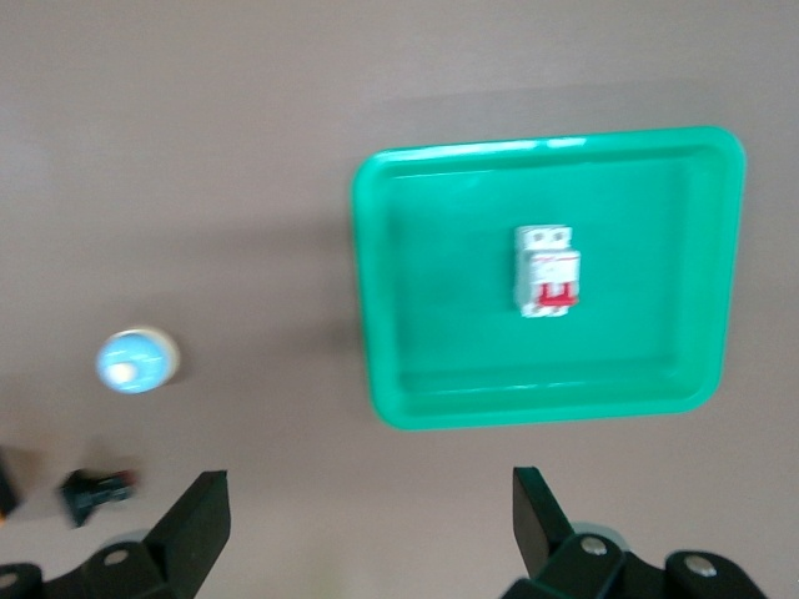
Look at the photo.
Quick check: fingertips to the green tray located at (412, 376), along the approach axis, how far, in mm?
319 mm.
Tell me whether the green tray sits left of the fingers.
No.
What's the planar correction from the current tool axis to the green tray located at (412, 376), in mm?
Right 24 mm, down 53 mm.
